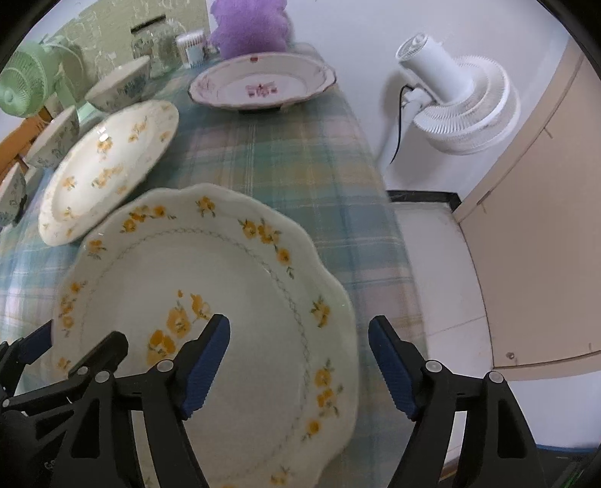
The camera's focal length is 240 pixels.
Depth to pixel (210,255), please. Answer: 146 mm
Looking at this photo, what's the depth of pixel (227,249)? Answer: 145 mm
Which sits further from the lens, pixel (395,303) or pixel (398,373)? Answer: pixel (395,303)
what depth is pixel (213,273) at Answer: 143 mm
how far away is pixel (435,311) from the camera in this shot Answer: 850 mm
Is pixel (286,403) less than 220 mm away from where the picture was taken? Answer: yes
